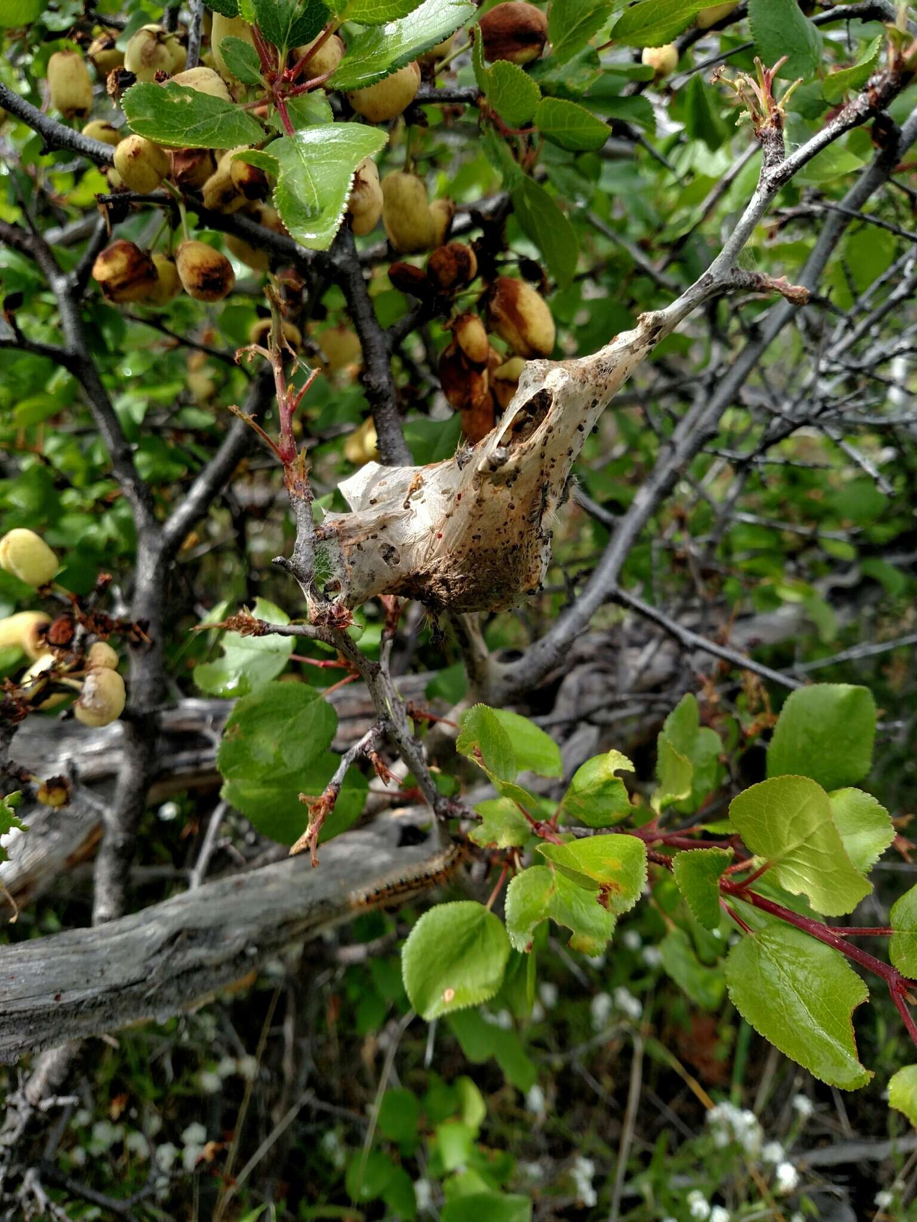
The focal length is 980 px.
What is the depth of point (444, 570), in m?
0.25
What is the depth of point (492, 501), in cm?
23.7
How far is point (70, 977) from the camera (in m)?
0.28
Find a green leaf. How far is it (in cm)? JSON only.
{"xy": [800, 1001], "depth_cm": 24.4}
